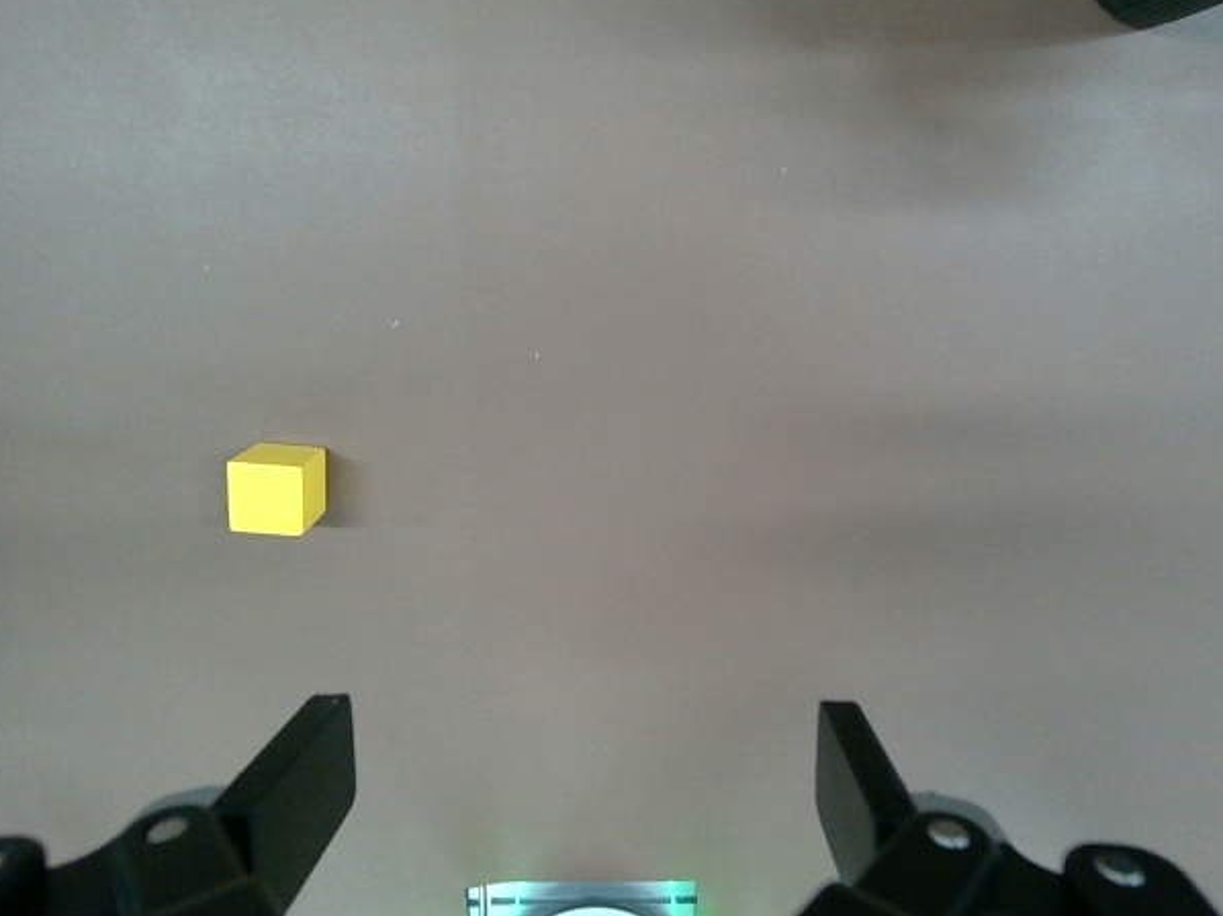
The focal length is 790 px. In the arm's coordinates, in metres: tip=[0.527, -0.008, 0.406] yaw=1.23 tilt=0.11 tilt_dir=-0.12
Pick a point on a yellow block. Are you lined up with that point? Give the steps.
Yellow block: at (275, 479)
Where the gripper would land: (609, 389)
Error right in the image ~ -0.222 m
Error up in the image ~ -0.049 m
Image right, in the arm's axes = (cos(yaw), sin(yaw)) = (cos(1.23), sin(1.23)) = (0.334, 0.942)
Image up, in the arm's axes = (-sin(yaw), cos(yaw)) = (-0.942, 0.334)
Move = error right * image right + error up * image up = -0.222 * (0.334, 0.942) + (-0.049) * (-0.942, 0.334) = (-0.028, -0.225) m
Target = tip + move = (0.527, -0.008) + (-0.028, -0.225) = (0.499, -0.233) m
Distance to move = sqrt((-0.028)**2 + (-0.225)**2) = 0.227 m
Lined up (within 0.02 m)? 0.227 >= 0.02, so no
